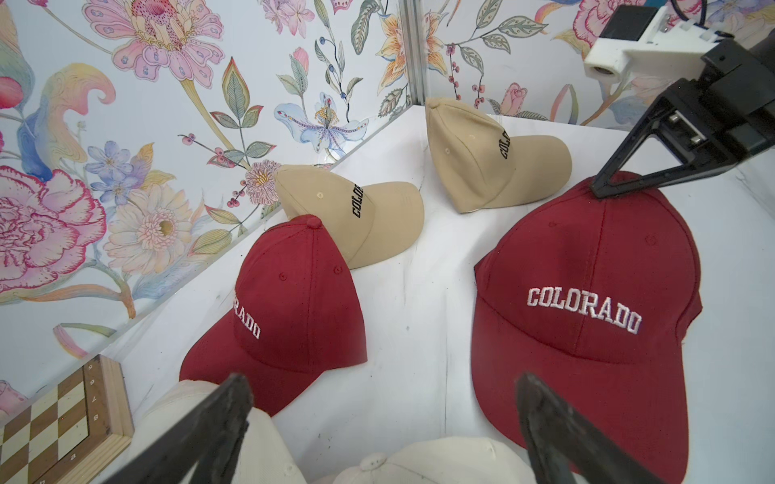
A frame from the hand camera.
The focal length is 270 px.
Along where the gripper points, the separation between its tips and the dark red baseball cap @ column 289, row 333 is 13.1 centimeters.
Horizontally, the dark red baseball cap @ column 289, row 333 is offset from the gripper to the left.
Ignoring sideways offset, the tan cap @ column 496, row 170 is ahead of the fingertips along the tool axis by 33.4 centimeters.
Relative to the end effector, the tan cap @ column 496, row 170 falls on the right.
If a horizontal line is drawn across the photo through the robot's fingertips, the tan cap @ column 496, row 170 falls above it.
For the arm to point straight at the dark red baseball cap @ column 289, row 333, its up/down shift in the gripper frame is 10.8 centimeters down.
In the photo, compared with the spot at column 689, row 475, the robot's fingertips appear higher.
